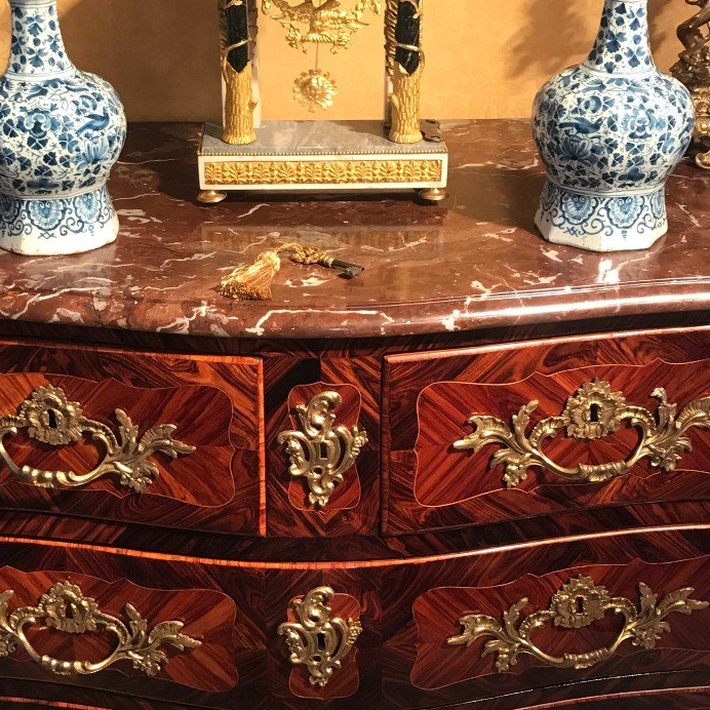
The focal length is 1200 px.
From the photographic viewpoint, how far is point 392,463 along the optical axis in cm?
146

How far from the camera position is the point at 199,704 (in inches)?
64.5

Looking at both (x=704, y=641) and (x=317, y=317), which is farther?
(x=704, y=641)

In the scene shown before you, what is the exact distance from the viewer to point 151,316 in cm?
136

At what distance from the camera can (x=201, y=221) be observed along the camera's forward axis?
1613mm

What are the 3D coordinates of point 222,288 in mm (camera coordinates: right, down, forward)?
(-155, -77, 1394)

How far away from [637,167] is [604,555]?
0.51 m

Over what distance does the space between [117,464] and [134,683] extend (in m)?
0.36

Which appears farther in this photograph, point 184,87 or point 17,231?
point 184,87

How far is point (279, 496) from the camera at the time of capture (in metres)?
1.47

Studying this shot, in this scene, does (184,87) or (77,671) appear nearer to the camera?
(77,671)

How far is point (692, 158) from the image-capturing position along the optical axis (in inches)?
71.0

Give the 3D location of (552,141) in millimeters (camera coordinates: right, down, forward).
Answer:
(242, -263, 1492)

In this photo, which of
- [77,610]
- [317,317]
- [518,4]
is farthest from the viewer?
[518,4]

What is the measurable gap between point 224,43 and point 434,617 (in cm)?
82

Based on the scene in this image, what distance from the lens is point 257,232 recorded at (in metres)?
1.57

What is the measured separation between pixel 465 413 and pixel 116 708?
670 millimetres

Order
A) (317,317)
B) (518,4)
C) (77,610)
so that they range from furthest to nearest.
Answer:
(518,4), (77,610), (317,317)

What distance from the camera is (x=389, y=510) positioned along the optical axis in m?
1.48

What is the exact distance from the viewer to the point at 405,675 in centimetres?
160

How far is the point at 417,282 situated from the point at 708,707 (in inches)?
31.4

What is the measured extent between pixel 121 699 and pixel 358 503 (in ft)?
1.58

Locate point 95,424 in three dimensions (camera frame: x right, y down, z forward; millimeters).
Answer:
(-316, 84, 1449)
